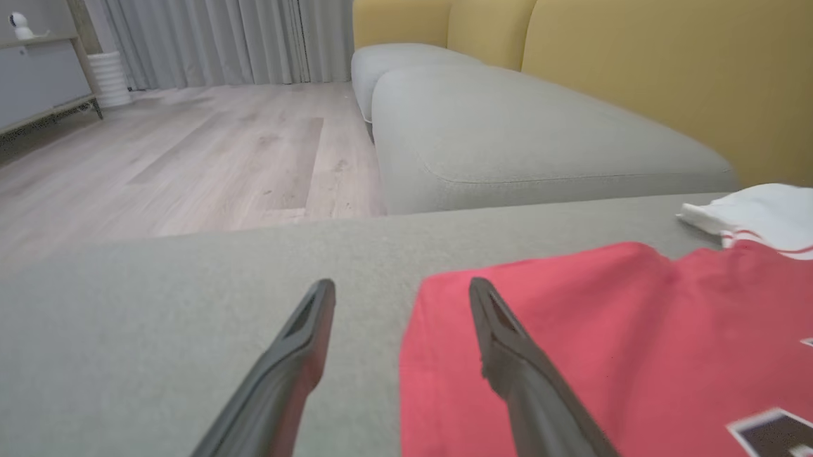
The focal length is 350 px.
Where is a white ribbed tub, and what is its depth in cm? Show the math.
Location: (109, 78)
Endpoints: (103, 53), (116, 105)
Size in the image = sqrt((116 - 103)**2 + (105 - 53)**2) = 54 px
True size ~ 33.9 cm
Distance from the camera = focal length * true size / size in the image = 350 * 33.9 / 54 = 219.7 cm
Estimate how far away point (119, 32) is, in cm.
272.2
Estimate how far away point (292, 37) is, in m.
2.91
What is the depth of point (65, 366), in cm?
18.3
